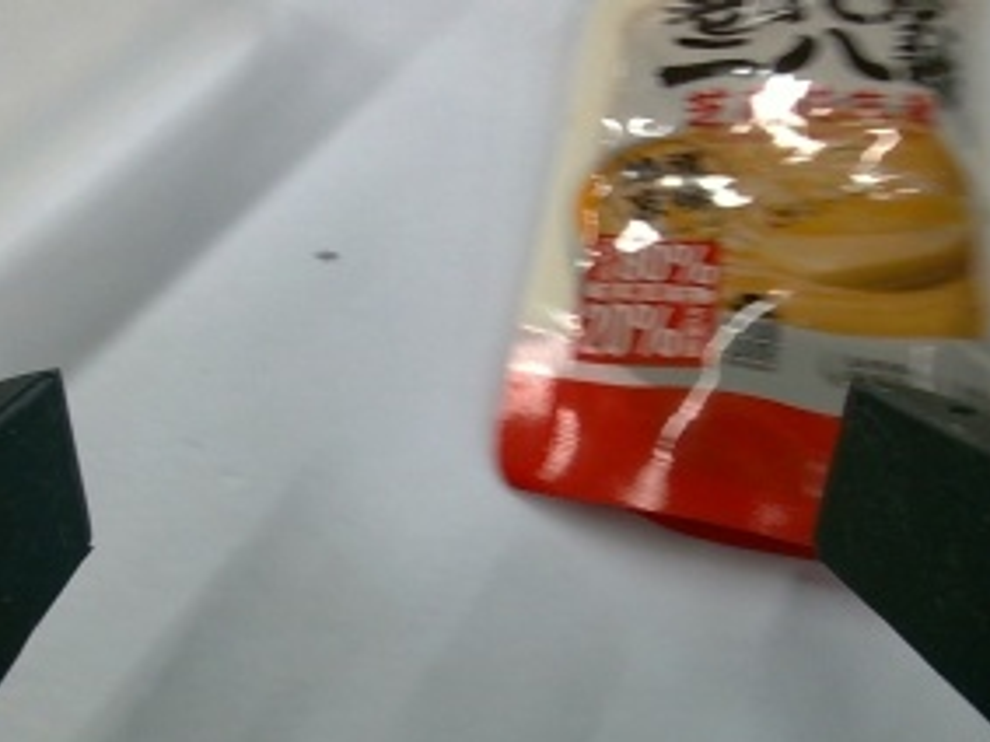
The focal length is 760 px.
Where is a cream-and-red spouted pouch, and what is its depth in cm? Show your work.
Location: (760, 264)
Endpoints: (529, 278), (984, 278)
Apparent span = 984 - 529 = 455 px
Actual span ≈ 8.1 cm
Distance = focal length · actual span / apparent span = 760 · 8.1 / 455 = 13.5 cm
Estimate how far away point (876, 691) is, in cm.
11.7
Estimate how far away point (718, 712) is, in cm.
11.6
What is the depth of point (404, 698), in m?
0.118
